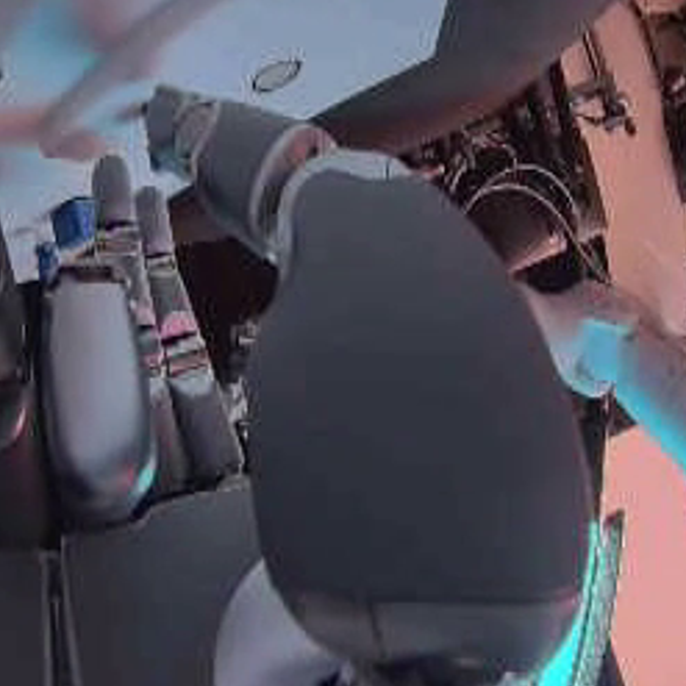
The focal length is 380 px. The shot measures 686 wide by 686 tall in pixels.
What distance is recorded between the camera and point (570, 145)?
0.565 meters

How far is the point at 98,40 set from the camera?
71 mm

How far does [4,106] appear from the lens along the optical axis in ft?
0.231

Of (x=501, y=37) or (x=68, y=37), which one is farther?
(x=501, y=37)

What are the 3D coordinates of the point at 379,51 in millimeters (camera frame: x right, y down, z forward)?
(25, -124, 178)

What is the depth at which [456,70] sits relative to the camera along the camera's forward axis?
0.905 feet

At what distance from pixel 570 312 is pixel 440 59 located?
0.355m

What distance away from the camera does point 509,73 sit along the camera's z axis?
35.9 centimetres

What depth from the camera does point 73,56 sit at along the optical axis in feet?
0.232

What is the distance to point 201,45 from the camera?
0.323 feet

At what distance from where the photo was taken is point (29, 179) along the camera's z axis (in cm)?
11.4

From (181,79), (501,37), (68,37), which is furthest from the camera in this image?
(501,37)

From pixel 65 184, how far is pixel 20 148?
43mm

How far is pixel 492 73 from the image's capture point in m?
0.329

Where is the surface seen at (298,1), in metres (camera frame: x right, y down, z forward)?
(-0.011, -0.093, 0.105)

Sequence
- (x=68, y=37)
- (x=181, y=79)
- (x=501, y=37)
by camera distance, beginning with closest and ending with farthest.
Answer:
(x=68, y=37)
(x=181, y=79)
(x=501, y=37)

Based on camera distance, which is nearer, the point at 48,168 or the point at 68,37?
the point at 68,37

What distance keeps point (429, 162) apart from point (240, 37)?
1.459 meters

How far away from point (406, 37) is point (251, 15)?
11.2 cm

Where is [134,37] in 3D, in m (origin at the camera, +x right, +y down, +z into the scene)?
(-0.056, -0.068, 0.078)

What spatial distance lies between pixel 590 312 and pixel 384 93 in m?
0.398

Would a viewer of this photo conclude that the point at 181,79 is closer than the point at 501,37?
Yes

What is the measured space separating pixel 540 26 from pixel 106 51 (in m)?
0.313
